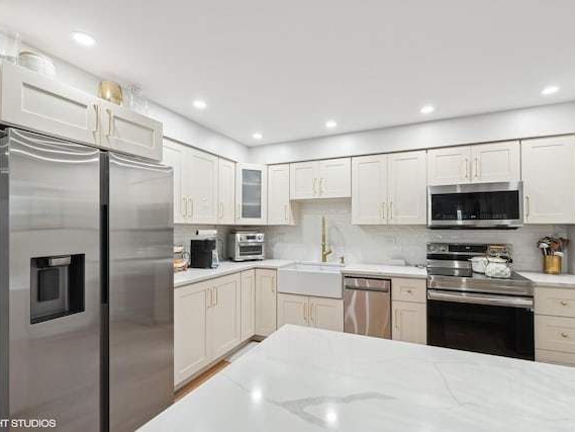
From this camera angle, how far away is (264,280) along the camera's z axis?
3368 mm

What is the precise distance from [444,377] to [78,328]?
1704mm

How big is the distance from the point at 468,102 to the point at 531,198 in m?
1.07

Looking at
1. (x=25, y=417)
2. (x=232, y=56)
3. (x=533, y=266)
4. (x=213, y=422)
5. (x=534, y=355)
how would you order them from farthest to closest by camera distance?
(x=533, y=266), (x=534, y=355), (x=232, y=56), (x=25, y=417), (x=213, y=422)

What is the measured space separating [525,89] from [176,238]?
3.48 meters

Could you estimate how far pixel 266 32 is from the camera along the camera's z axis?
65.1 inches

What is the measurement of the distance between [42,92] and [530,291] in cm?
363

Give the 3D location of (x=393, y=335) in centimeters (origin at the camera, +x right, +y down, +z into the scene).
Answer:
(104, 117, 275)

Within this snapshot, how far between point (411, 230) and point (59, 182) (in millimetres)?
3186

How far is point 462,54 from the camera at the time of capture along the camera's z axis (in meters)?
1.82

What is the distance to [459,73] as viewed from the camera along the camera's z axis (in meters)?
2.04

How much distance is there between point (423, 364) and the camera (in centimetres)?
89

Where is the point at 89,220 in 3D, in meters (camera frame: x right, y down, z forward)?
(-1.08, 0.02, 1.58)

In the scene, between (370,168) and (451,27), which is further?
(370,168)

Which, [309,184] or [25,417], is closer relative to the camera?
[25,417]

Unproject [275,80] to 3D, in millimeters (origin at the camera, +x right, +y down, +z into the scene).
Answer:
(-90, -1040, 2187)

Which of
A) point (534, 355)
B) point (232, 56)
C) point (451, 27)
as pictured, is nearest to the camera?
point (451, 27)

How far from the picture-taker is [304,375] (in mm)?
830

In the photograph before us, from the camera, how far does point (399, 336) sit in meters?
2.73

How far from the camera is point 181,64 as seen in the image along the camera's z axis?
1.99m

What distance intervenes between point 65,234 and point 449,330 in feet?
9.59

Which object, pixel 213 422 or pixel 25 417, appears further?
pixel 25 417

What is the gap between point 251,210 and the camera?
12.3 ft
